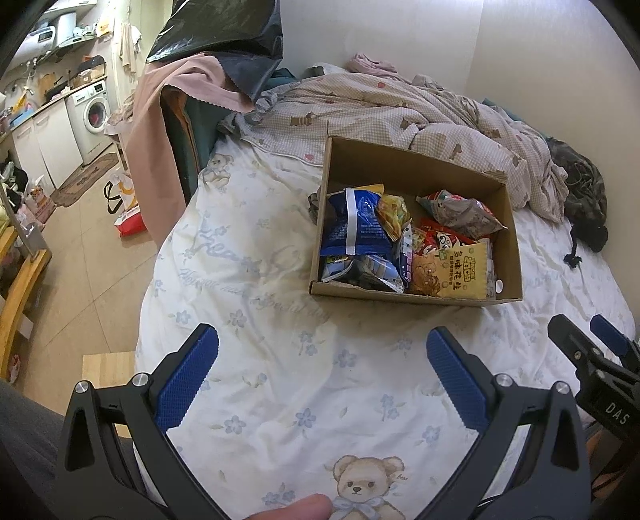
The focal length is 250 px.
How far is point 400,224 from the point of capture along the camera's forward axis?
285 mm

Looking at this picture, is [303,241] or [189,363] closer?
[189,363]

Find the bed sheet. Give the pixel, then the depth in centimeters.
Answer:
(248,288), 30.3 centimeters

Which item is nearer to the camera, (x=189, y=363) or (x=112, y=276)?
(x=189, y=363)

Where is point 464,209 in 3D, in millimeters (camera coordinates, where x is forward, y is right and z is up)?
(282, 188, 63)

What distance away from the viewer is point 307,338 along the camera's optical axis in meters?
0.271

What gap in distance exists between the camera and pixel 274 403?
21.5cm

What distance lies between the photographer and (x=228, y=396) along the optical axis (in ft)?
0.696

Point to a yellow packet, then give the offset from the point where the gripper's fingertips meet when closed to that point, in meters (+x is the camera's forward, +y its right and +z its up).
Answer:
(460, 272), offset (0.100, 0.147, 0.018)

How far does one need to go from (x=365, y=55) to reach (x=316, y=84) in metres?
1.000

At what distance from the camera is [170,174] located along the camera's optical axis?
0.470m

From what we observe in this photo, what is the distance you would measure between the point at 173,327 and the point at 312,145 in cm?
52.7

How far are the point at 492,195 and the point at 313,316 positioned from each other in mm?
335

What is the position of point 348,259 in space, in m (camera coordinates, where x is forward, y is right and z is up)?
(0.255, 0.028, -0.003)

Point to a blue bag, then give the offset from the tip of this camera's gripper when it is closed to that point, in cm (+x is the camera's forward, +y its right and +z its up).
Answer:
(354, 224), offset (11.3, 3.3, 6.7)

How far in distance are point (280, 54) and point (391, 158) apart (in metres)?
0.608

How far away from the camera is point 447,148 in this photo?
477mm

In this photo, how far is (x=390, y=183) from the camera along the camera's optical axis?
0.355 metres

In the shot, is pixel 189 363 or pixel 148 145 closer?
pixel 189 363

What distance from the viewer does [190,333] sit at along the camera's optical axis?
0.252 meters
